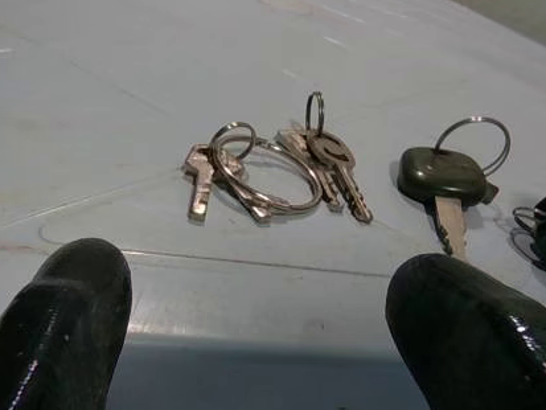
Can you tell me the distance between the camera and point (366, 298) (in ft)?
0.525

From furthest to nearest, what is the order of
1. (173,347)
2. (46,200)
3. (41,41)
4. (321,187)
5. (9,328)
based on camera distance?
(41,41) → (321,187) → (46,200) → (173,347) → (9,328)

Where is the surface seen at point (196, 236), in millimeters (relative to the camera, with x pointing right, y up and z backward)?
(-23, -9, -162)

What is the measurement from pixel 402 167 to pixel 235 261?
0.100m

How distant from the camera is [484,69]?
48.7 centimetres

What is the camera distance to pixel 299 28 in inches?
16.42

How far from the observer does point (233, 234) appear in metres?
0.168

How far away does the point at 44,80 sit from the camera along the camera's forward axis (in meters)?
0.221

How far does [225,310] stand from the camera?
13.9 centimetres

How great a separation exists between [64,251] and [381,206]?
0.464ft

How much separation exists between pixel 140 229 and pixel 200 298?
0.103 feet

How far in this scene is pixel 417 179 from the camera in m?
0.219

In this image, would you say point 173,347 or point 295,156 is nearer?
point 173,347

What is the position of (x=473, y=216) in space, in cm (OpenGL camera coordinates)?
(7.9, -0.5, -22.4)

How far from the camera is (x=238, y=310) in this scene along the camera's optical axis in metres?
0.140

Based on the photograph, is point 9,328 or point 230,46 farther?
point 230,46

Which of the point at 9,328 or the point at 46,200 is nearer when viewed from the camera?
the point at 9,328

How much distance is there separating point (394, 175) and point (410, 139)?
0.048 m

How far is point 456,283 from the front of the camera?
8.6cm

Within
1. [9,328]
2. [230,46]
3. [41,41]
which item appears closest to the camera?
[9,328]

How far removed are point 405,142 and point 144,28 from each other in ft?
0.534

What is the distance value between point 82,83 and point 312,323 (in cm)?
15.0

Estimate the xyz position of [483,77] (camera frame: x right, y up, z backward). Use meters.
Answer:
(0.165, 0.101, -0.450)
